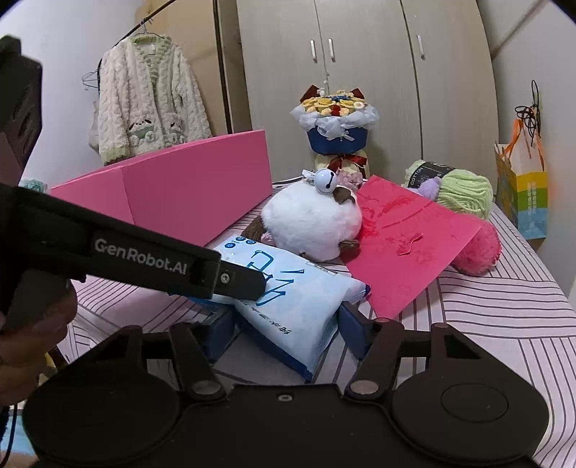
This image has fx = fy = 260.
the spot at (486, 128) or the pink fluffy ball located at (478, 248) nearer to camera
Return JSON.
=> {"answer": "pink fluffy ball located at (478, 248)"}
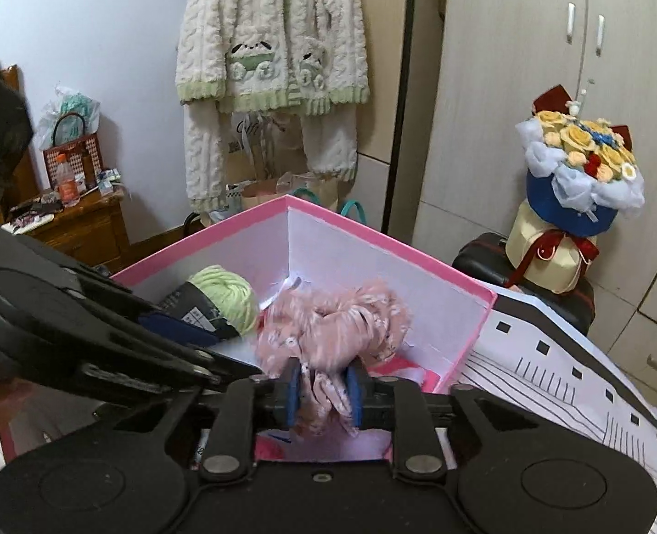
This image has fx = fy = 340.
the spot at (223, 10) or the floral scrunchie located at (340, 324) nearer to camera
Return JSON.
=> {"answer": "floral scrunchie located at (340, 324)"}
